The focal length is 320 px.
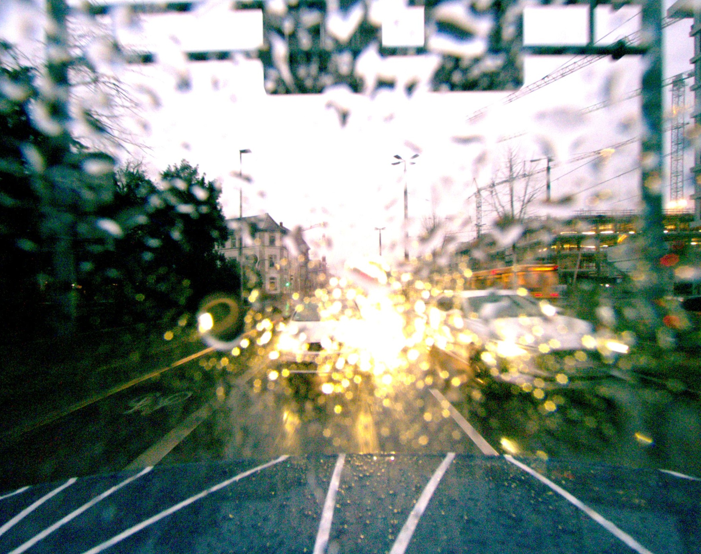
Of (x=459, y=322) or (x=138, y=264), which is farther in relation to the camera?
(x=138, y=264)

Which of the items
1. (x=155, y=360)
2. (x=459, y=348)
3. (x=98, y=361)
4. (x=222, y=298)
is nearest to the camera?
(x=459, y=348)

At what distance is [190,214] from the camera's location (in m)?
12.9

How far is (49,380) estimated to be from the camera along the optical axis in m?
4.94

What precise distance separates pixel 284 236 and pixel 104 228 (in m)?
52.0

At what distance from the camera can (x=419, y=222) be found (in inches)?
845

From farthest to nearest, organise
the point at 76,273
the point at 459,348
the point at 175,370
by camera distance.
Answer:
the point at 76,273 → the point at 175,370 → the point at 459,348

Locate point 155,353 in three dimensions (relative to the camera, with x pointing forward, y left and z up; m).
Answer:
(7.83, 4.86, -1.91)

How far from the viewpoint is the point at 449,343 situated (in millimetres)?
6057

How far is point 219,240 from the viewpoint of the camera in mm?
15281

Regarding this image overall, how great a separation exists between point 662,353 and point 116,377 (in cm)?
1007

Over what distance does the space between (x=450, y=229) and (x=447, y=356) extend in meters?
15.4

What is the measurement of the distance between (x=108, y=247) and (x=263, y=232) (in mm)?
50607

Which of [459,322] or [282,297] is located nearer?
[459,322]

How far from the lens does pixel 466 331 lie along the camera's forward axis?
18.6 feet

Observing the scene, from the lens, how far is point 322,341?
5.47 m

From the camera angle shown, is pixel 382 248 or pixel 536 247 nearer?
pixel 382 248

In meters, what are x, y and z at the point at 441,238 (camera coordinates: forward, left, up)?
(20.86, -5.80, 2.44)

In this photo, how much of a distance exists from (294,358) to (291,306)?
876 inches

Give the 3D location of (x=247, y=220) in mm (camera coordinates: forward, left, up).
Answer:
(62645, 20043, 10852)

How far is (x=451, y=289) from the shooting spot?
3953 centimetres

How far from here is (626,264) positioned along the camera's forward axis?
55.5m

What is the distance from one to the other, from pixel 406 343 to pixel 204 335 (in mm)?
6598
